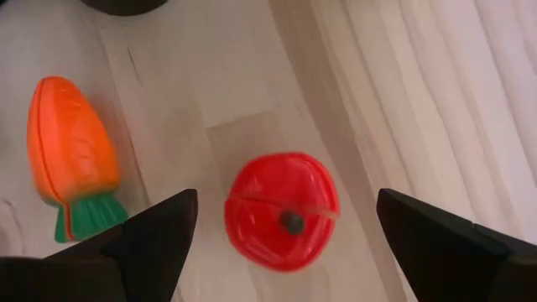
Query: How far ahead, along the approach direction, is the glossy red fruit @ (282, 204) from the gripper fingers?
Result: ~1.1cm
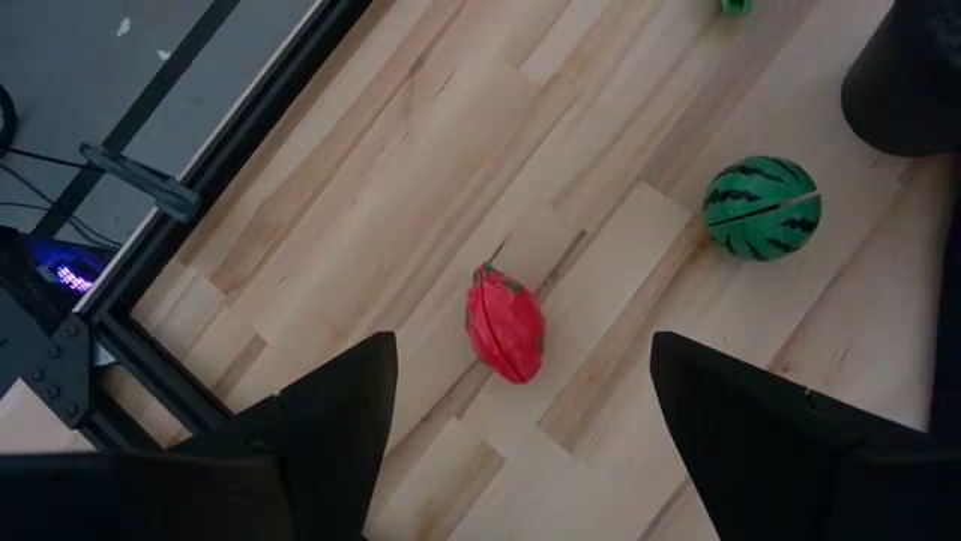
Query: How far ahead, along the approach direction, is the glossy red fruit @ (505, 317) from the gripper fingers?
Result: ~16.9cm
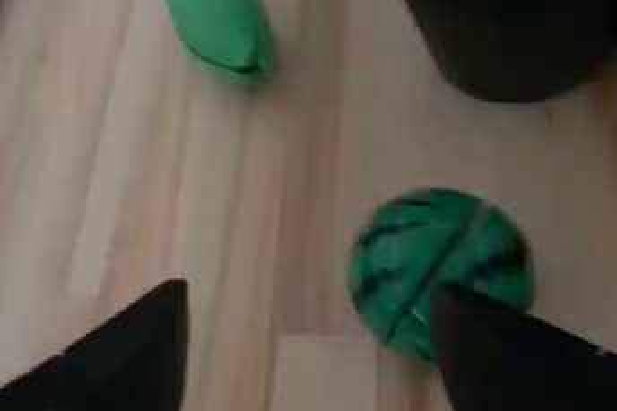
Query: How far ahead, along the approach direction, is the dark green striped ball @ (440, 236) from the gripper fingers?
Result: ~7.7cm
